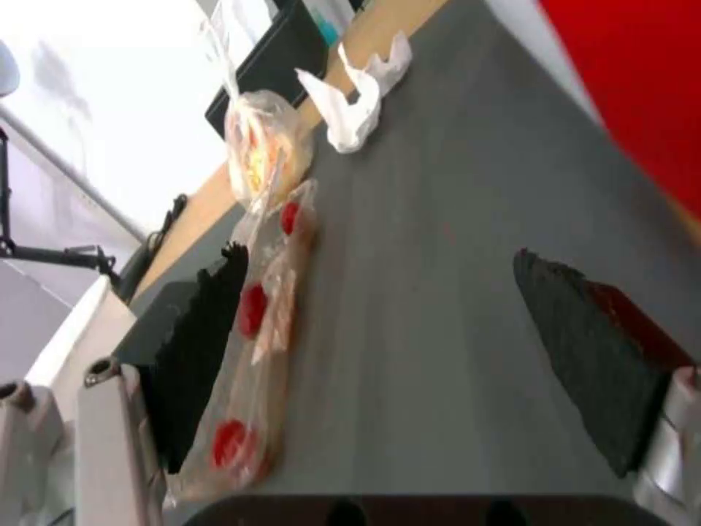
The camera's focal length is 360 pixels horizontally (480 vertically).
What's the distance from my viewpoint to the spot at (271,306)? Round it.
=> 28 cm
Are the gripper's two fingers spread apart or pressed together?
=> Spread apart
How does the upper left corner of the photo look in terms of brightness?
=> It is very bright and washed out.
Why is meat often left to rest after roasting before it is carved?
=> Resting helps the meat hold on to its juices when it is cut.
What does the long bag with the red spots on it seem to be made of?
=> Clear plastic
